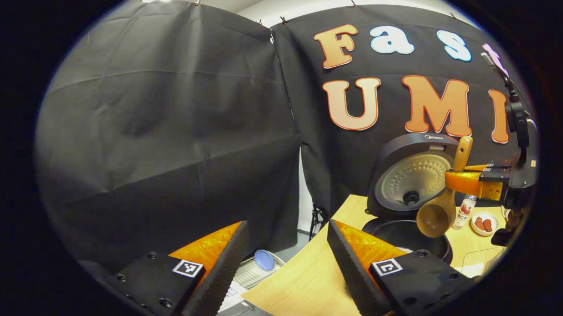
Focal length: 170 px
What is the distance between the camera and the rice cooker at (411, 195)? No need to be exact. 12 in
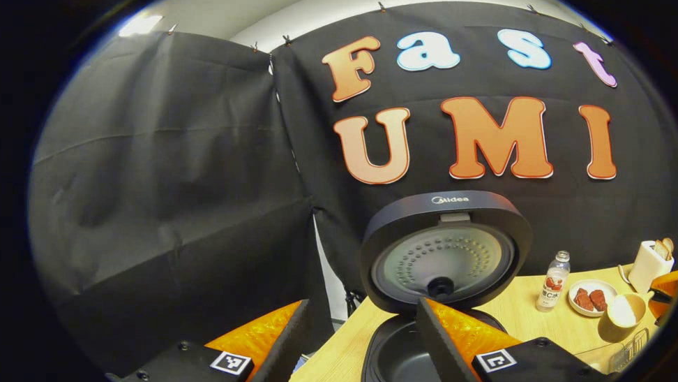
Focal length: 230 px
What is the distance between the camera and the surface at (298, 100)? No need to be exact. 41 in
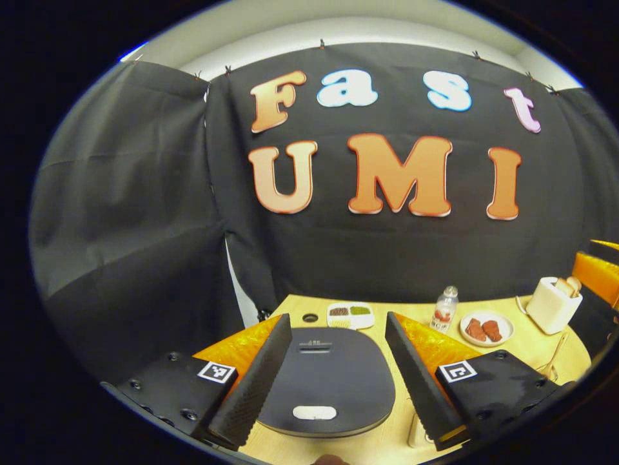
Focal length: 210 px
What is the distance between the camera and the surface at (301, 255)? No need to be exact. 35 in
